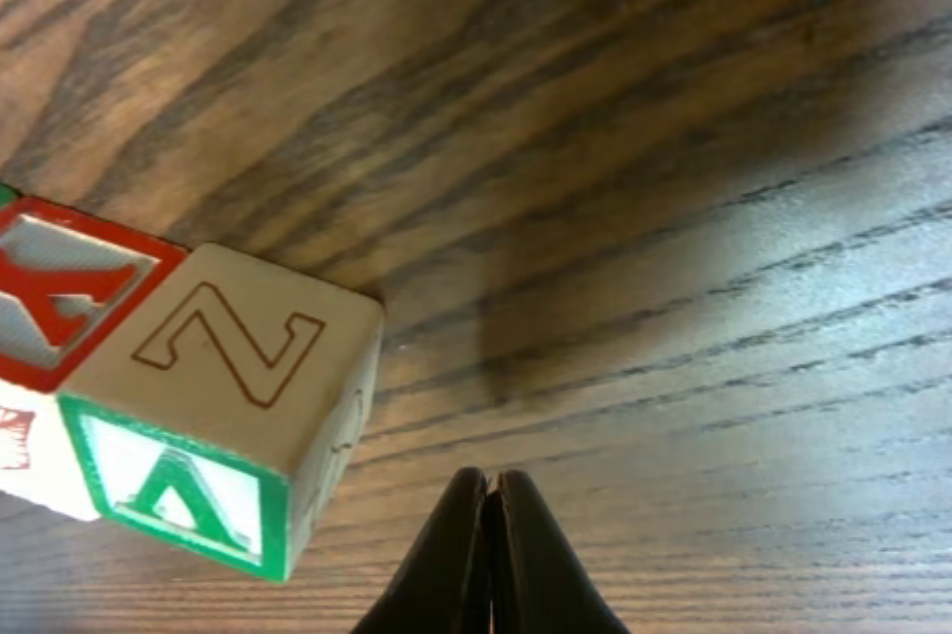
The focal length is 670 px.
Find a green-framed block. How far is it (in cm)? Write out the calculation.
Pixel: (172, 486)
Edges: (77, 452), (290, 531)
Size in pixels = sqrt((290 - 77)**2 + (531 - 452)**2) = 227 px
Actual size ~ 2.9 cm
Depth = focal length * actual size / size in pixels = 670 * 2.9 / 227 = 8.6 cm
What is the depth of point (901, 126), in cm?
6.5
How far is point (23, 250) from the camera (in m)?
0.095
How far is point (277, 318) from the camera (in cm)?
9.1
